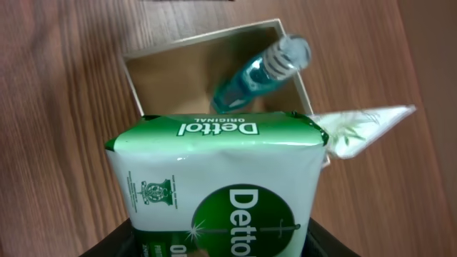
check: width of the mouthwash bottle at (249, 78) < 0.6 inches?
no

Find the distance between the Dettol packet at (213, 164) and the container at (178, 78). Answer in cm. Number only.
29.6

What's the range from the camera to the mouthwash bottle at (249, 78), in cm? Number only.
22.2

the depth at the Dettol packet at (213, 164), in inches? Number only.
2.2

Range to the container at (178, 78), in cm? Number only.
33.5

